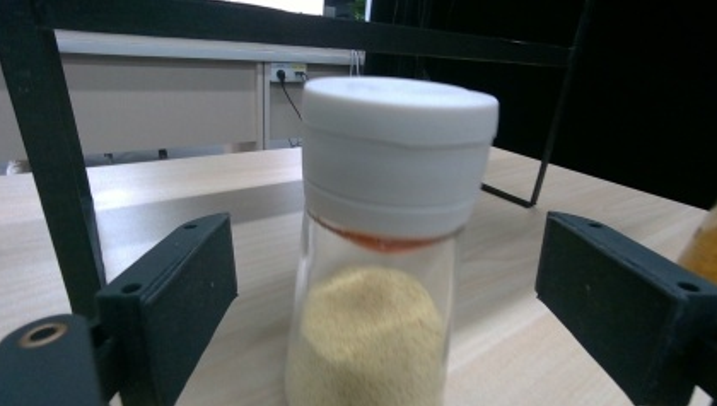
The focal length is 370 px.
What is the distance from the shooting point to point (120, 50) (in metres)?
1.163

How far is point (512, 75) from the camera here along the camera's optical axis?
3.681ft

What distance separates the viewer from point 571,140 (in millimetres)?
1002

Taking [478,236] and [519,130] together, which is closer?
[478,236]

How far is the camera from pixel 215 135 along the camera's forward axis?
148.1 cm

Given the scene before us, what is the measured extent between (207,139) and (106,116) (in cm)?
34.2

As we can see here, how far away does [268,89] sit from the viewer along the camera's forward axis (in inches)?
60.77

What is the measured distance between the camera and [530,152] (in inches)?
43.46

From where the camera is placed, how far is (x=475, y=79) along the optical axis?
4.059 ft

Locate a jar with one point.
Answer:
[383,255]

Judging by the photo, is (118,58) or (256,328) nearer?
(256,328)

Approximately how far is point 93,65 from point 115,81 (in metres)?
0.071

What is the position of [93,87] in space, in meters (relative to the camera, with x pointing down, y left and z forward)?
(-0.370, 0.852, 1.178)

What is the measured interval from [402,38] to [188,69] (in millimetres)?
1341

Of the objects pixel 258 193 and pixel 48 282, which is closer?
pixel 48 282

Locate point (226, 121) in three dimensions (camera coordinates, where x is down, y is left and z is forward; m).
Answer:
(-0.326, 0.531, 1.488)

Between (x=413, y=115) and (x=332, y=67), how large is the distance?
1743 mm

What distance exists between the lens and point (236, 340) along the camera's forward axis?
0.706 ft
